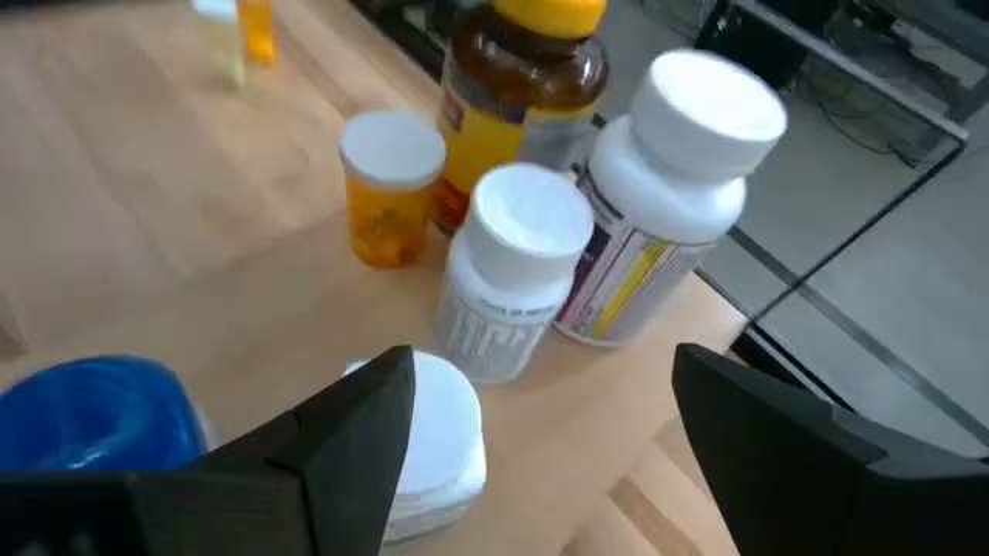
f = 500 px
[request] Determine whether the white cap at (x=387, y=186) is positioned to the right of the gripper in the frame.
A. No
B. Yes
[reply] A
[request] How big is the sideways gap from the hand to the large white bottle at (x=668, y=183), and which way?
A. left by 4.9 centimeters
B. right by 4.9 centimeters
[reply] B
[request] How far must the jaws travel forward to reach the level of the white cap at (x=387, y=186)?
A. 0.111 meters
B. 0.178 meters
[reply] A
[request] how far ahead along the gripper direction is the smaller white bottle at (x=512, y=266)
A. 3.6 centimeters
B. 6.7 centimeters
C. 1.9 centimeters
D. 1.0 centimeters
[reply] B
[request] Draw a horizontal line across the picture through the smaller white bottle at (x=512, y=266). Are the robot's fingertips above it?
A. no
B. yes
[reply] A
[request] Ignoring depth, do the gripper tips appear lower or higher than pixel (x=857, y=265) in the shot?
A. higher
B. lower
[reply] B
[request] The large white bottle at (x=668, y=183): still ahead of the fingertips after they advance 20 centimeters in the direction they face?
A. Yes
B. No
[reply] B
